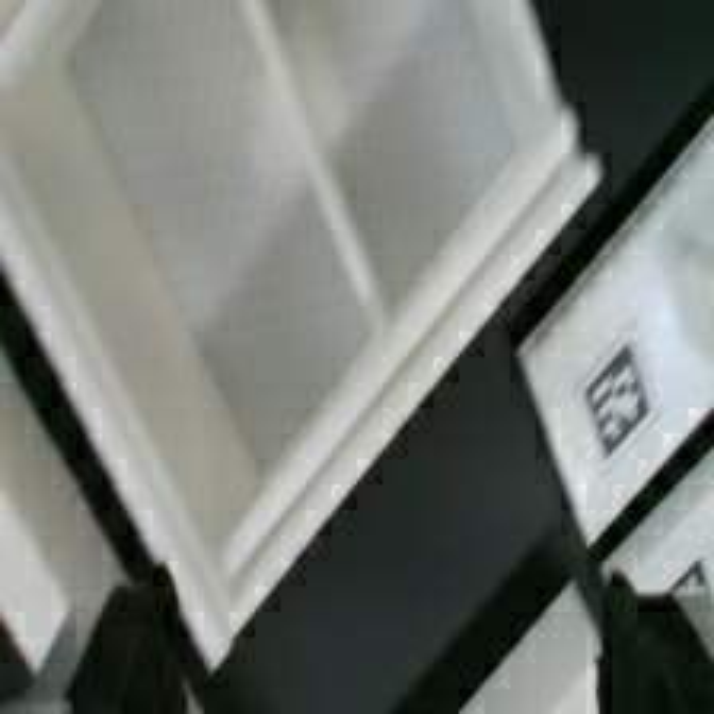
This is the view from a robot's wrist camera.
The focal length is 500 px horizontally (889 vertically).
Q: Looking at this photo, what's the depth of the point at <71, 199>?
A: 17.1 cm.
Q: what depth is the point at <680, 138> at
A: 19.7 cm.
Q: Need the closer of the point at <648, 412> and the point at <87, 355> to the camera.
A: The point at <87, 355>.
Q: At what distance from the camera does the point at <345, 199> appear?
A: 19.5 cm.
